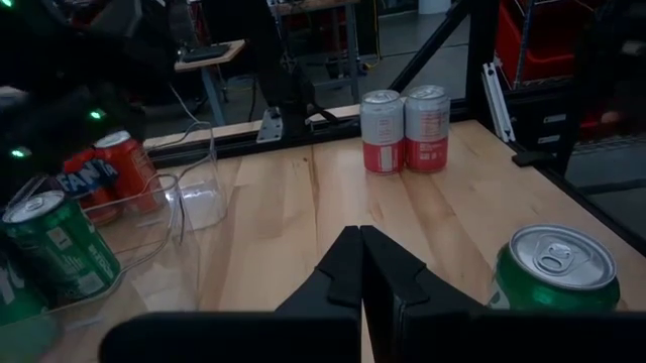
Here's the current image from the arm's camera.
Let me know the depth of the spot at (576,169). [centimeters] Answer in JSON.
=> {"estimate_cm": 162.7}
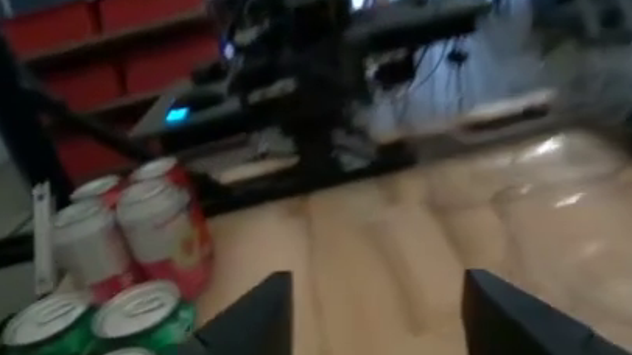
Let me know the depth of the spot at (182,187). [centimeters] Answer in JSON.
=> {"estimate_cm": 56.9}
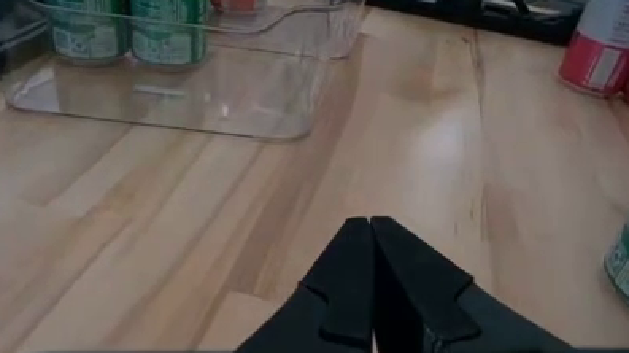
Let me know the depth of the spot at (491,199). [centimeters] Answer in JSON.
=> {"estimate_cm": 36.4}
